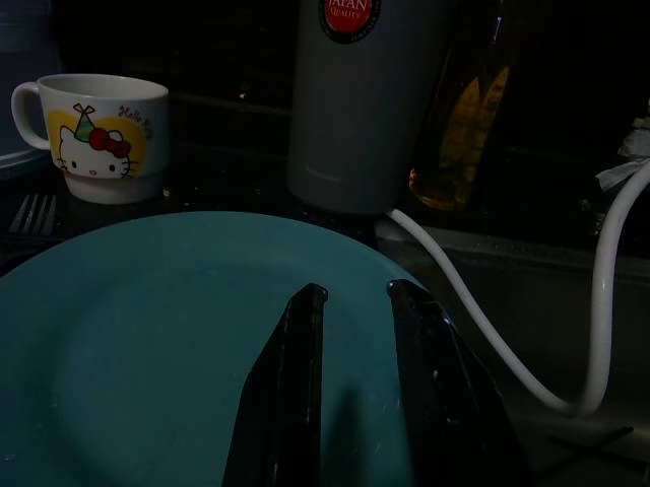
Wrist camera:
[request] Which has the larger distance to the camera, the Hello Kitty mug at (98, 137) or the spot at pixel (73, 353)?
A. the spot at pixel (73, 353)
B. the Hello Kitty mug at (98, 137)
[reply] B
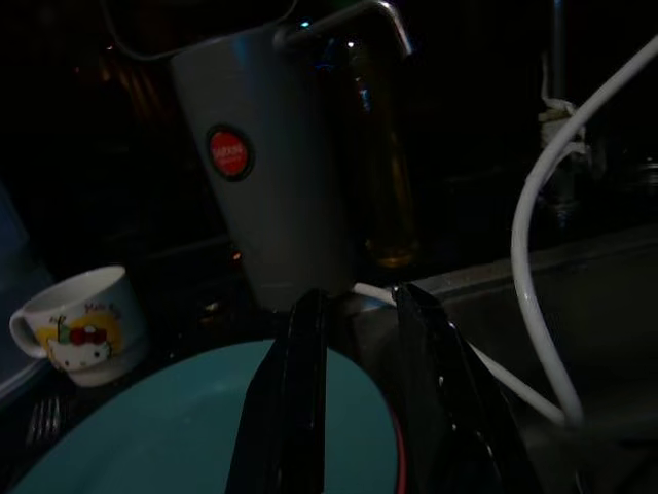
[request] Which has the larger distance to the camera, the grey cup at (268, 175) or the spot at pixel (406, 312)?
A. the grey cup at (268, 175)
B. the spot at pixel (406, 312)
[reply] A
